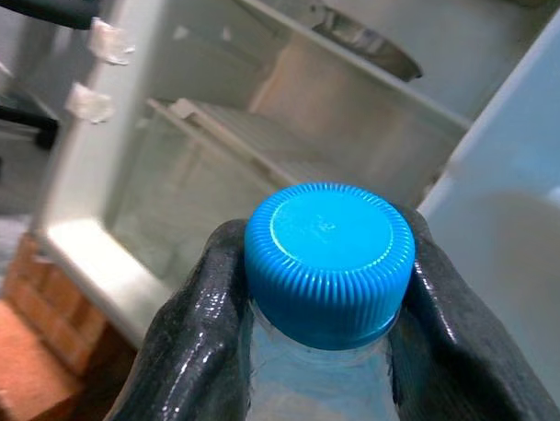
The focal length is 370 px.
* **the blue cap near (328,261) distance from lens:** 6.3 centimeters
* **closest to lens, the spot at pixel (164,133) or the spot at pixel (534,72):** the spot at pixel (534,72)
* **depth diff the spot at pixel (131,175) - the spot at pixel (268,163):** 9.9 centimeters
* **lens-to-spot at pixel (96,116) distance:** 47.3 centimeters
